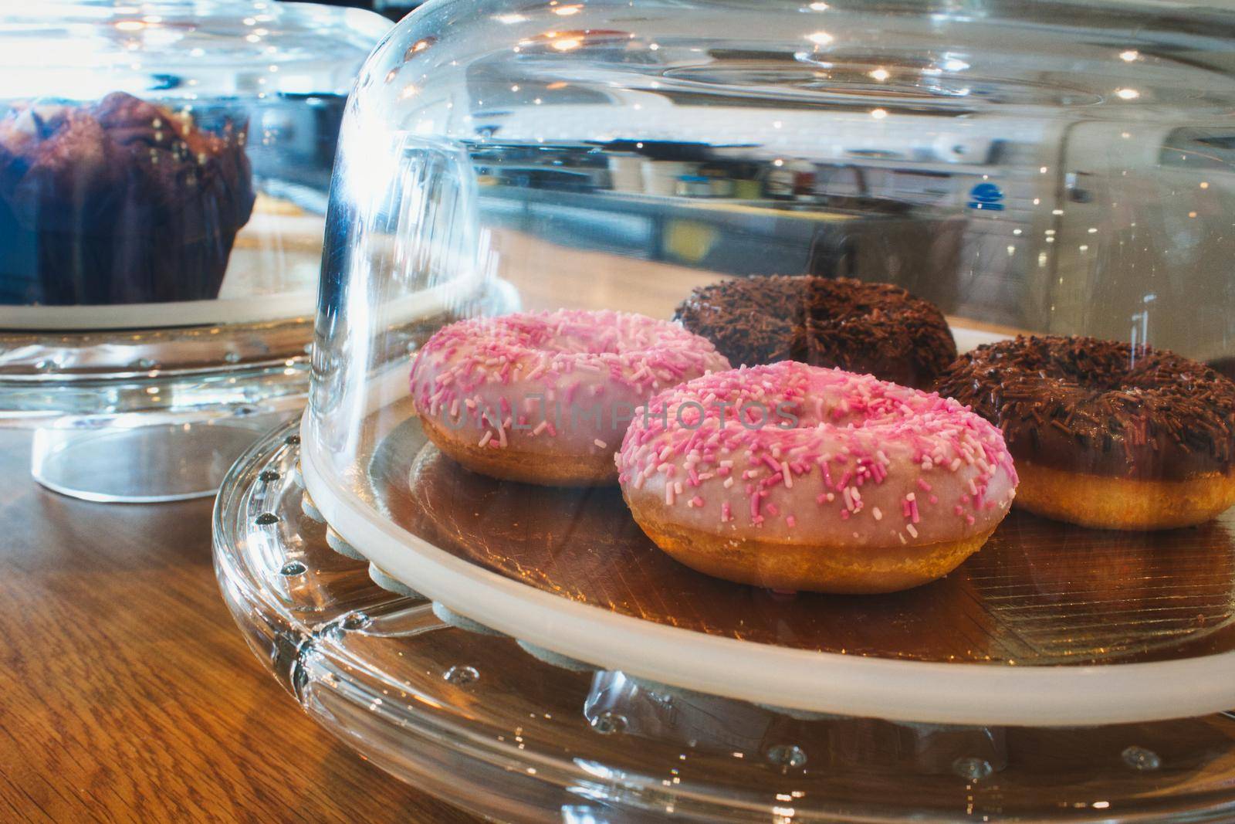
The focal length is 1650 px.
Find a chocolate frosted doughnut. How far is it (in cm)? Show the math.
Position in the image: (823, 327)
Opposite edges: (679, 306), (954, 344)
Size in the image = sqrt((954 - 679)^2 + (344 - 306)^2) = 278 px
Physical size ≈ 8.0 cm
Distance = focal length * physical size / size in the image = 1650 * 8.0 / 278 = 47.5 cm
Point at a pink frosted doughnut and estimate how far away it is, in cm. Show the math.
Position in the image: (813, 479)
Opposite edges: (620, 465), (1013, 494)
Size in the image = sqrt((1013 - 620)^2 + (494 - 465)^2) = 394 px
Physical size ≈ 9.7 cm
Distance = focal length * physical size / size in the image = 1650 * 9.7 / 394 = 40.6 cm
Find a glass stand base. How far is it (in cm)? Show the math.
Position in the image: (143, 457)
Opposite edges: (32, 472), (287, 418)
Size in the image = sqrt((287 - 32)^2 + (472 - 418)^2) = 261 px
Physical size ≈ 9.9 cm
Distance = focal length * physical size / size in the image = 1650 * 9.9 / 261 = 62.6 cm
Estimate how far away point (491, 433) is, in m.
0.455
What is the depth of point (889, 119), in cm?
41.7
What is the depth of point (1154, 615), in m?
0.386
